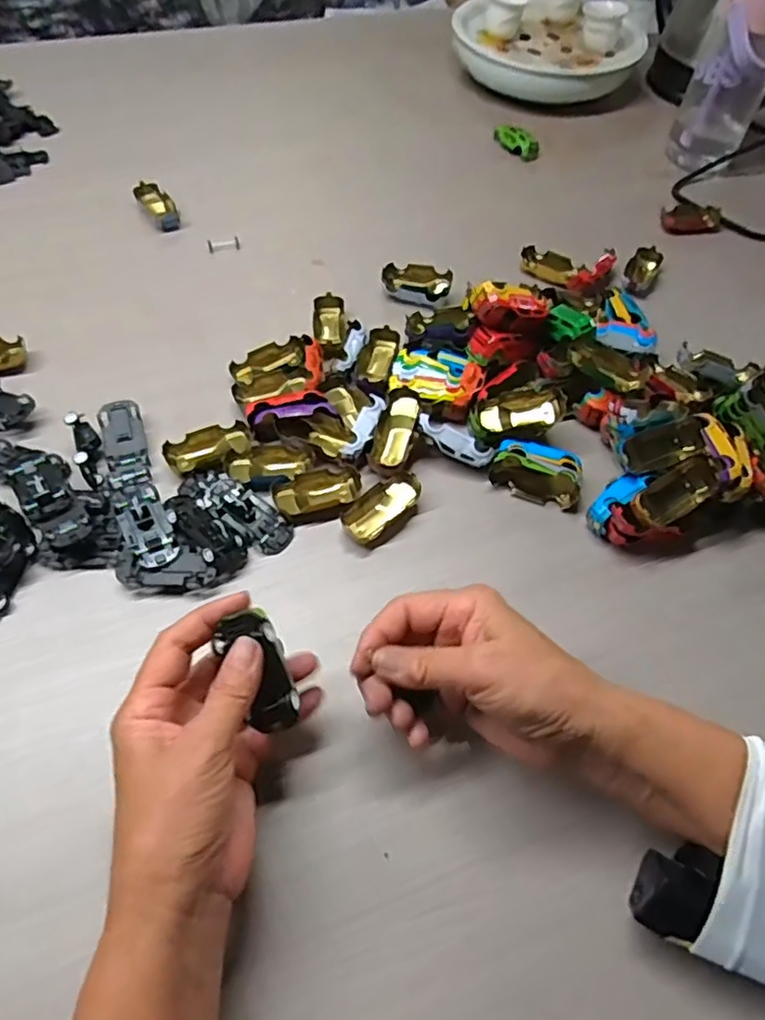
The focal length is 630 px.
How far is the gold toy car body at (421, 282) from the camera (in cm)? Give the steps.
Opposite edges: (381, 278), (451, 289)
Physical size: about 6.7 cm
Size in pixels = sqrt((451 - 381)^2 + (289 - 278)^2) = 71 px
Depth = focal length * physical size / size in pixels = 630 * 6.7 / 71 = 59.5 cm
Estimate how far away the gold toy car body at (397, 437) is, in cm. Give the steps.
Opposite edges: (405, 388), (382, 475)
Physical size: about 6.9 cm
Size in pixels = sqrt((405 - 382)^2 + (475 - 388)^2) = 90 px
Depth = focal length * physical size / size in pixels = 630 * 6.9 / 90 = 48.3 cm
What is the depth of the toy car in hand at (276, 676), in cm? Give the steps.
Opposite edges: (231, 614), (288, 729)
Physical size: about 6.5 cm
Size in pixels = sqrt((288 - 231)^2 + (729 - 614)^2) = 128 px
Depth = focal length * physical size / size in pixels = 630 * 6.5 / 128 = 32.0 cm
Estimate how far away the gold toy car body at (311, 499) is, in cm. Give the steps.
Opposite edges: (274, 504), (361, 483)
Physical size: about 6.5 cm
Size in pixels = sqrt((361 - 274)^2 + (504 - 483)^2) = 89 px
Depth = focal length * physical size / size in pixels = 630 * 6.5 / 89 = 46.0 cm
